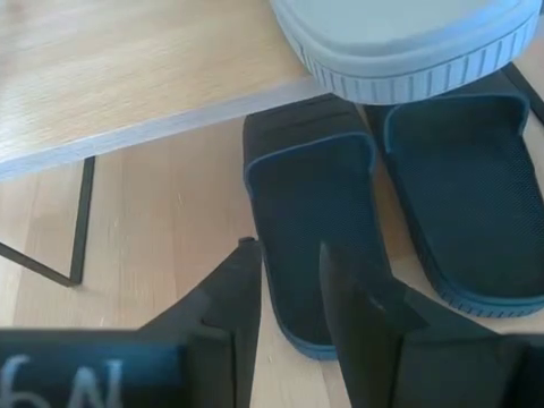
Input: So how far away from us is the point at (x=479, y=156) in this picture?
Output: approx. 0.246 meters
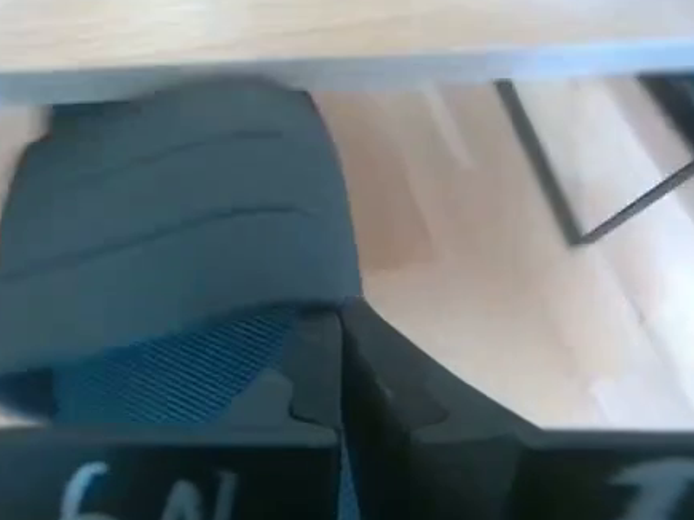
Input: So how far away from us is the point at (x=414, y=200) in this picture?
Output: approx. 0.302 meters
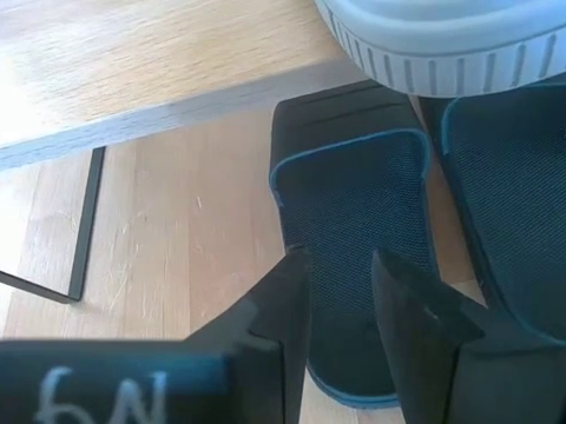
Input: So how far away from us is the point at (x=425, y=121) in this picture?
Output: approx. 0.226 meters
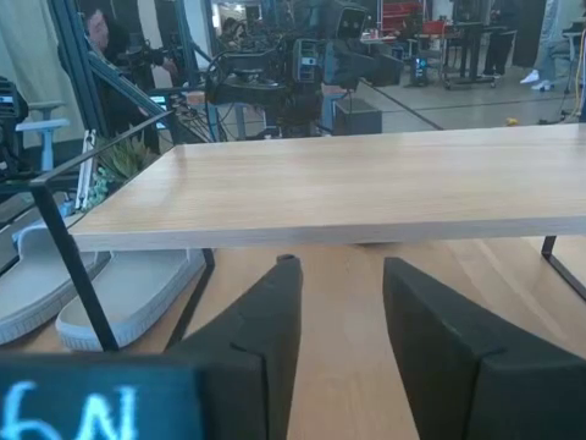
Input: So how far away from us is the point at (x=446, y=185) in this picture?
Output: approx. 0.295 meters
